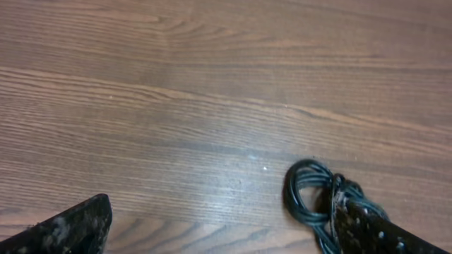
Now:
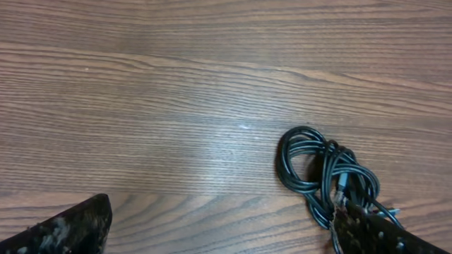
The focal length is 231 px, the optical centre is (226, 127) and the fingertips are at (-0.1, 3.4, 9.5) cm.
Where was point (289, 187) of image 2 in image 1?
[298, 218]
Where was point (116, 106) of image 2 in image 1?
[133, 131]
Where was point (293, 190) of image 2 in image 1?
[302, 221]
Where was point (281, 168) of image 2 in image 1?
[289, 199]
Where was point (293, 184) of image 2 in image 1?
[302, 215]
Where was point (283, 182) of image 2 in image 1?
[291, 213]
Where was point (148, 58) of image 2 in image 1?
[167, 91]
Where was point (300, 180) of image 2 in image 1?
[308, 211]
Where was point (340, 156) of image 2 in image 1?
[347, 189]
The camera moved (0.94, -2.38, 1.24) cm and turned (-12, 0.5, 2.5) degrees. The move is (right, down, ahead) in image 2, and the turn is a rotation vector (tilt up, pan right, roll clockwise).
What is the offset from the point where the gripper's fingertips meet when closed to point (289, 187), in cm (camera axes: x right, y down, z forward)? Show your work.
In image 1: (298, 218)
Lens distortion: small
Corrected for the turn = (298, 218) rotated by (12, -0.5, -2.5) degrees = (295, 163)
Disparity in y = 163 - 187 = -24 px
Pixels from centre = 163 - 127 = 36 px
Depth = (focal length · move down - pixels from centre · move ahead) / disparity = (231 · (-2.38) - 36 · 1.24) / (-24) = (-549.78 - 44.64) / (-24) = -594.42 / (-24) = 24.8 cm
Right of the camera = (x - centre x) · depth / focal length = (289 - 226) · 24.8 / 231 = 6.8 cm
Down from the camera = (y - centre y) · depth / focal length = (187 - 127) · 24.8 / 231 = 6.4 cm
From the fingertips = (right, down, depth) - fingertips = (6.8, 6.4, 24.8) - (-0.1, 3.4, 9.5) = (6.9, 3.0, 15.3) cm
Would closing now pinch that exact spot? no
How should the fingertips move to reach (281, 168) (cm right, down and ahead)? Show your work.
In image 1: (289, 199)
Lens distortion: small
Corrected for the turn = (289, 199) rotated by (12, -0.5, -2.5) degrees = (286, 146)
Disparity in y = 146 - 168 = -22 px
Pixels from centre = 146 - 127 = 19 px
Depth = (focal length · move down - pixels from centre · move ahead) / disparity = (231 · (-2.38) - 19 · 1.24) / (-22) = (-549.78 - 23.56) / (-22) = -573.34 / (-22) = 26.1 cm
Right of the camera = (x - centre x) · depth / focal length = (281 - 226) · 26.1 / 231 = 6.2 cm
Down from the camera = (y - centre y) · depth / focal length = (168 - 127) · 26.1 / 231 = 4.6 cm
From the fingertips = (right, down, depth) - fingertips = (6.2, 4.6, 26.1) - (-0.1, 3.4, 9.5) = (6.3, 1.2, 16.6) cm
Would closing now pinch that exact spot? no
